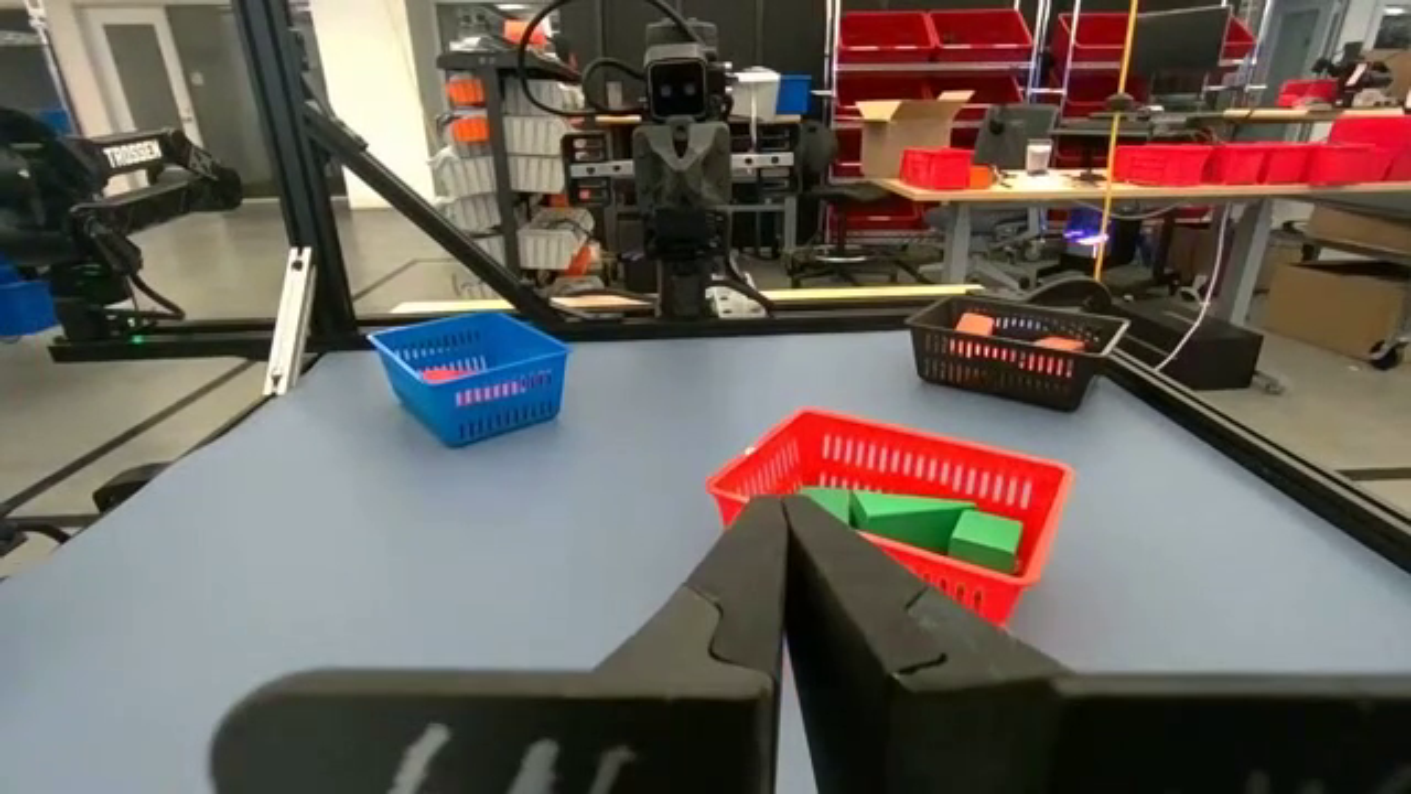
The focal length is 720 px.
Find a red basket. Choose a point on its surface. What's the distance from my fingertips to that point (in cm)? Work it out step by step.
Where the fingertips would meet: pixel (776, 522), depth ~ 10.9 cm
Red basket: pixel (885, 36), depth ~ 395.4 cm
Ahead = object depth - fingertip depth = 395.4 - 10.9 = 384.5 cm
Right of the fingertips ~ 98.2 cm
Down from the fingertips ~ -205.2 cm
Total distance = sqrt(ahead**2 + right**2 + down**2) = sqrt(384.5**2 + 98.2**2 + (-205.2)**2) = 446.8 cm
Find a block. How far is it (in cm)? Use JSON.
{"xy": [986, 532], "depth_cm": 34.4}
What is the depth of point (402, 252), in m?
3.651
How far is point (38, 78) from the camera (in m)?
3.177
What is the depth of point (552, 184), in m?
2.699
